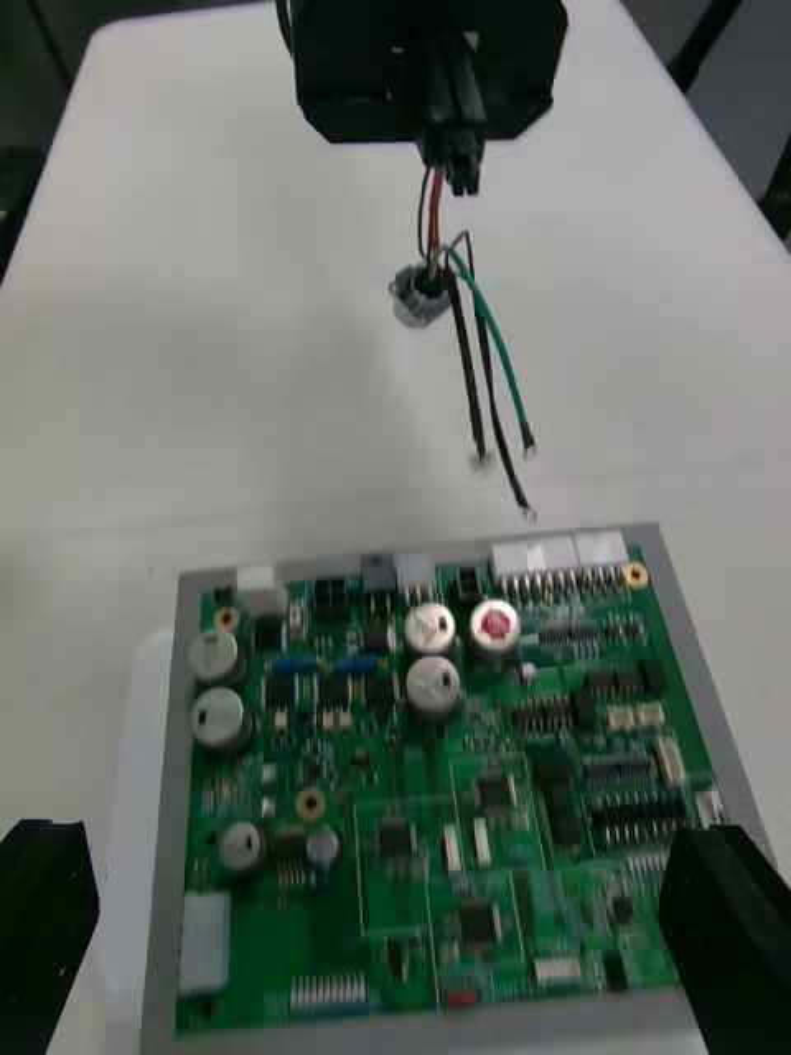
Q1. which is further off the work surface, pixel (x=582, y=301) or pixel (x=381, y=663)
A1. Pixel (x=381, y=663)

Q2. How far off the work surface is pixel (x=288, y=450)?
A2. 0.0 cm

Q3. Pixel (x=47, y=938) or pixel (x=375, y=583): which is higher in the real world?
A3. Pixel (x=47, y=938)

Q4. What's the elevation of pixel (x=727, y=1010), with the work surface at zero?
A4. 25.7 cm

